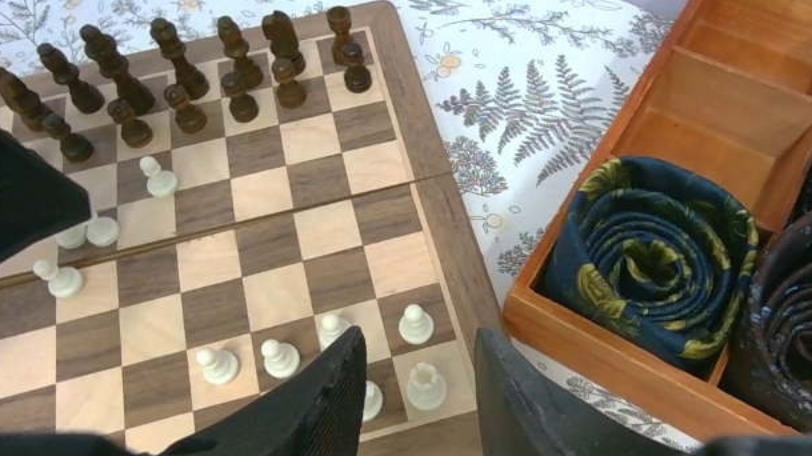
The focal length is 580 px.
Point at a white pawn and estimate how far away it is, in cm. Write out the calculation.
Location: (162, 178)
Opposite edges: (140, 161), (173, 194)
Size in pixels = sqrt((173 - 140)^2 + (194 - 161)^2) = 47 px
Real size: about 2.4 cm
Distance from the camera = focal length * real size / size in pixels = 580 * 2.4 / 47 = 29.6 cm
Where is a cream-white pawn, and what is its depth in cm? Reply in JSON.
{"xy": [428, 382], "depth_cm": 23.8}
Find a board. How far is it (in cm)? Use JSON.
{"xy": [12, 359], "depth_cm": 27.0}
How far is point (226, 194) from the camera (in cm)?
30.5
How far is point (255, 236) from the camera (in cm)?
29.3
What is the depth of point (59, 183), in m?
0.210
